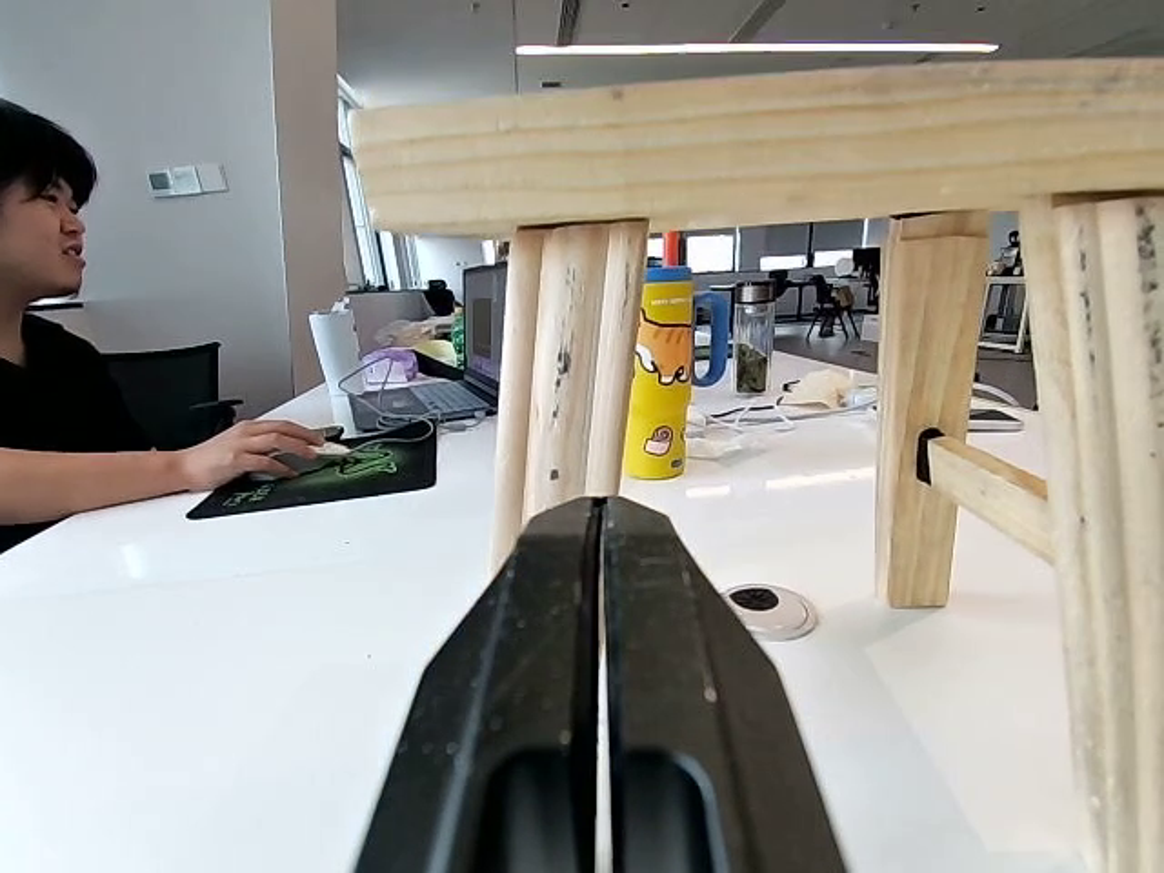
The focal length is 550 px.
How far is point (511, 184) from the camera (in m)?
0.13
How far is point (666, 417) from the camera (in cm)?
55.7
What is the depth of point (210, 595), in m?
0.40
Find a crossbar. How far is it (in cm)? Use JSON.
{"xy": [992, 497], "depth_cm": 21.9}
